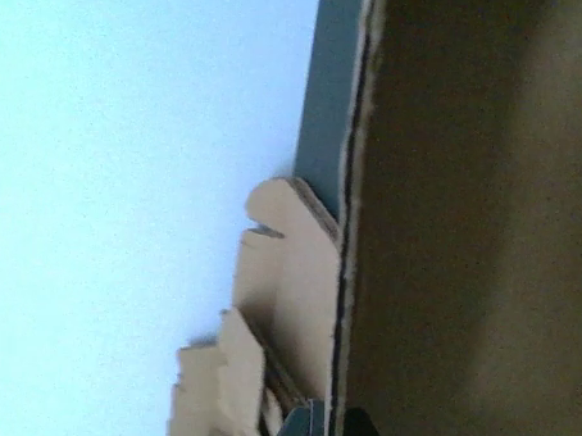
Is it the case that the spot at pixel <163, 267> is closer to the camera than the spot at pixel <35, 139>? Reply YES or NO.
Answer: NO.
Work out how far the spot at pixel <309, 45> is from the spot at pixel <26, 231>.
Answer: 32.1 centimetres.
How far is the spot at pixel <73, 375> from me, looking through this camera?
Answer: 58.0 centimetres.
